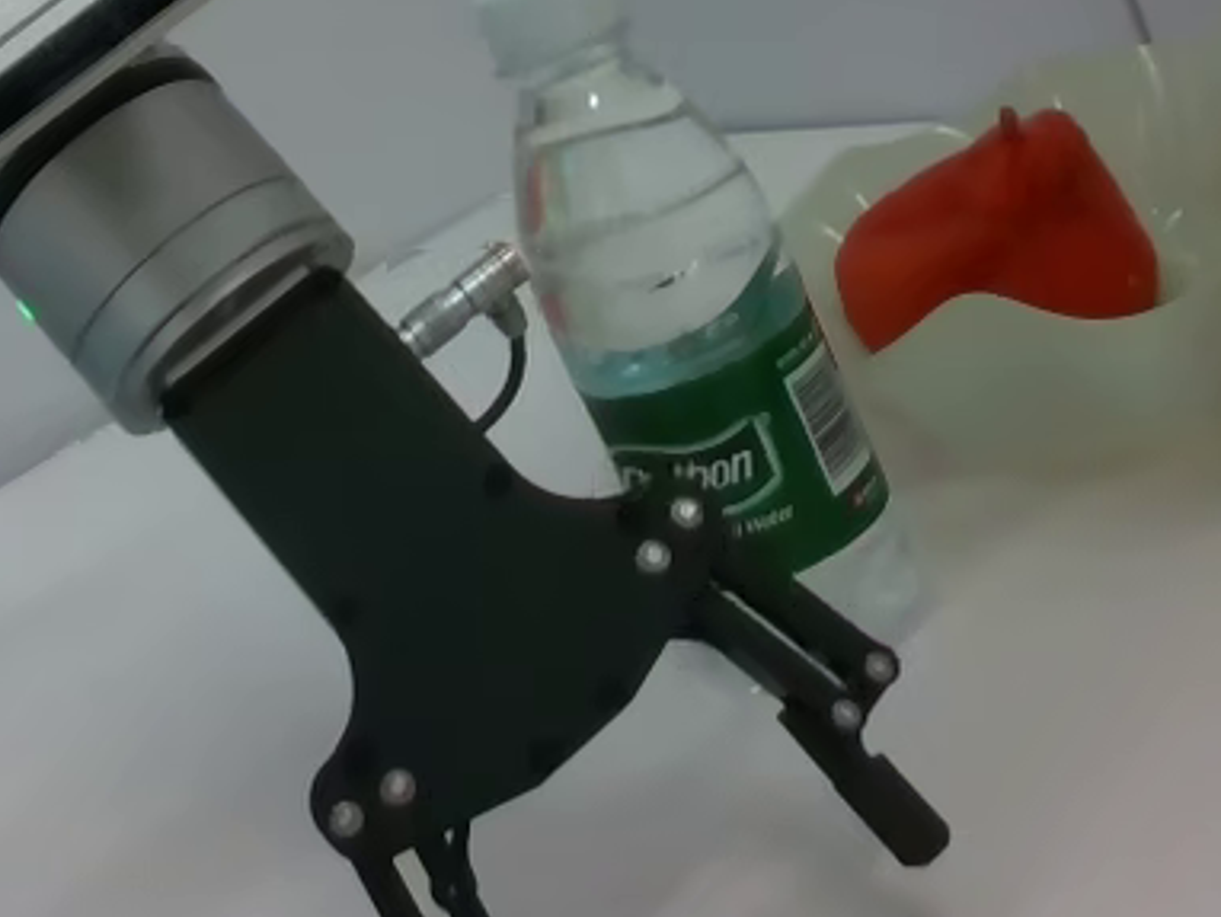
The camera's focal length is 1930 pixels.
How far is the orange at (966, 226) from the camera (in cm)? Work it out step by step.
Real size: about 8.1 cm
Edge pixels: (840, 243), (1129, 205)
Size in the image = sqrt((1129 - 840)^2 + (243 - 205)^2) = 291 px
Depth = focal length * real size / size in the image = 1930 * 8.1 / 291 = 53.7 cm
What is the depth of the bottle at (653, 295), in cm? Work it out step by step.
Real size: about 5.8 cm
Edge pixels: (554, 338), (780, 242)
Size in the image = sqrt((780 - 554)^2 + (338 - 242)^2) = 246 px
Depth = focal length * real size / size in the image = 1930 * 5.8 / 246 = 45.5 cm
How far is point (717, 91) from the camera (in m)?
0.999
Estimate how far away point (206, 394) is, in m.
0.336
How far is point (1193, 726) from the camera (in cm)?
38.5
